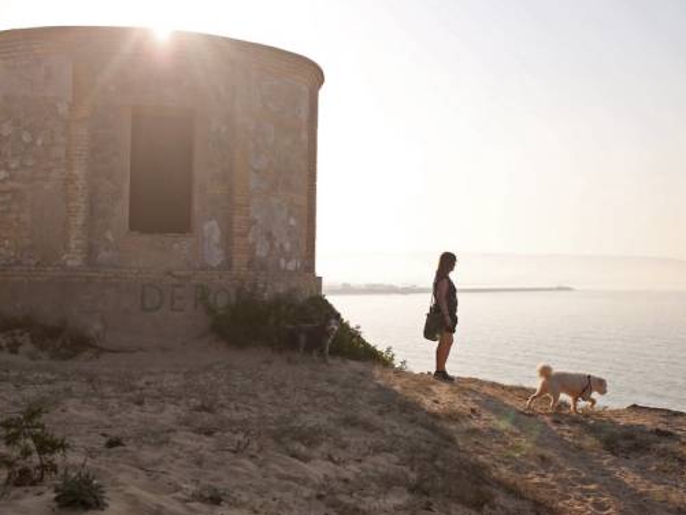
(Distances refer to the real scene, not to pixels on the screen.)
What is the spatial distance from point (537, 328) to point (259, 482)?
5543 cm

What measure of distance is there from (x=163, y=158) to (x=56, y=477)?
33.6 feet

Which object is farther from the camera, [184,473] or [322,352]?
[322,352]

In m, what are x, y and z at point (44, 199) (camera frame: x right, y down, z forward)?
(-5.17, -1.01, 11.79)

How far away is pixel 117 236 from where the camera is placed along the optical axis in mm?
11767

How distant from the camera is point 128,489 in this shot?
14.8ft

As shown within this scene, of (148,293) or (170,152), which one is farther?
(170,152)

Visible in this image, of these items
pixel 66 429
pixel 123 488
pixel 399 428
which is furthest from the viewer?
pixel 399 428

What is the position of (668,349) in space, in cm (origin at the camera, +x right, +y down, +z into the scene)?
(2082, 591, 4155)

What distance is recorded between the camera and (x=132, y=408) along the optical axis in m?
7.34

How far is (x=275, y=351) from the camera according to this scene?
38.8ft

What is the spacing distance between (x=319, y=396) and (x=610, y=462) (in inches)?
152

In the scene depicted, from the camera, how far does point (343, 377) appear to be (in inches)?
418

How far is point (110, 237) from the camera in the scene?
11.7 metres

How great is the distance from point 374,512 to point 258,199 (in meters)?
8.22

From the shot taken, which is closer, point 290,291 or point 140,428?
point 140,428

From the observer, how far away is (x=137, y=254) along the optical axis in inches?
466

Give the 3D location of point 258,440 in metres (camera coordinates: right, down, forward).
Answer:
(-0.83, 1.79, 6.55)

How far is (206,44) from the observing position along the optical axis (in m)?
12.2

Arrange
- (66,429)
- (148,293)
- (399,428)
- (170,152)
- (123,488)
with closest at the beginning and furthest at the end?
(123,488) < (66,429) < (399,428) < (148,293) < (170,152)

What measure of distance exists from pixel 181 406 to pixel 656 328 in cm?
6108

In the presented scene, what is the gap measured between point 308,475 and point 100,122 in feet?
27.2

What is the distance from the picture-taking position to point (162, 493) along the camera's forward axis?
15.4ft
